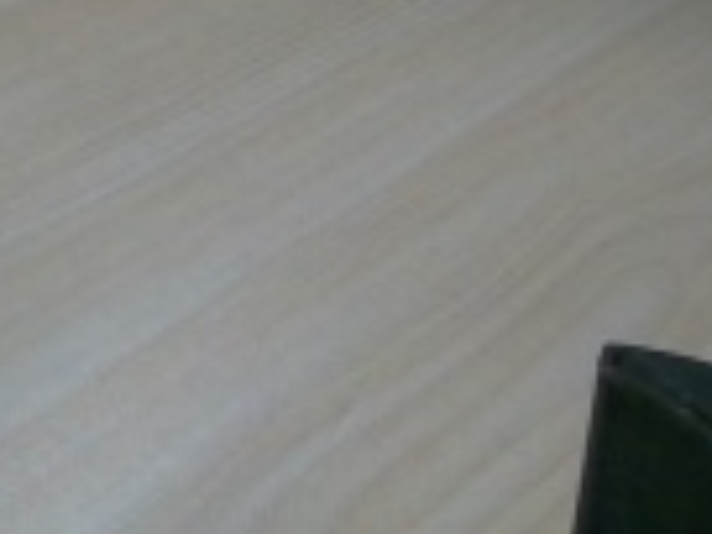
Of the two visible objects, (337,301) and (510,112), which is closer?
(337,301)

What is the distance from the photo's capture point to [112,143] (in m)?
0.209

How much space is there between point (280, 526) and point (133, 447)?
24mm

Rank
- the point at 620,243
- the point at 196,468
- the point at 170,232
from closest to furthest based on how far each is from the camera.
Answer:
the point at 196,468
the point at 170,232
the point at 620,243

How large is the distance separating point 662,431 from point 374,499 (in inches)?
3.50

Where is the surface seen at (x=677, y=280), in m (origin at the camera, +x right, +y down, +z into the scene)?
(0.059, 0.003, 0.239)

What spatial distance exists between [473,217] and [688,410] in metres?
0.142

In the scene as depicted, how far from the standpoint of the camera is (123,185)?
20.3 centimetres

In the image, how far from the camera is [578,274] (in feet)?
0.753

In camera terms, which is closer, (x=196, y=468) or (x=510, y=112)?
(x=196, y=468)

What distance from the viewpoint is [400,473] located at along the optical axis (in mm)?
181

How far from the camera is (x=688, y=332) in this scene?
229 mm

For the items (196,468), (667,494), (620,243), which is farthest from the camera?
(620,243)

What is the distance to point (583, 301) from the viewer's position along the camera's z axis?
0.225m

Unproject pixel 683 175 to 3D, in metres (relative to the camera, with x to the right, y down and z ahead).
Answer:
(0.066, -0.019, 0.265)

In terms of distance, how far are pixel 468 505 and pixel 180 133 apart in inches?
3.45

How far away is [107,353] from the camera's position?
17.5 cm

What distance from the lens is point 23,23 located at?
0.224 meters

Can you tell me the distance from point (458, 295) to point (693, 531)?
125 mm

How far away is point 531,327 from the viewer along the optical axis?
215 millimetres

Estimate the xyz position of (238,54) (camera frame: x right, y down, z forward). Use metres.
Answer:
(-0.025, -0.044, 0.241)

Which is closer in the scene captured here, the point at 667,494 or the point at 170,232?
the point at 667,494

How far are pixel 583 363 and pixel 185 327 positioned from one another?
2.83 inches
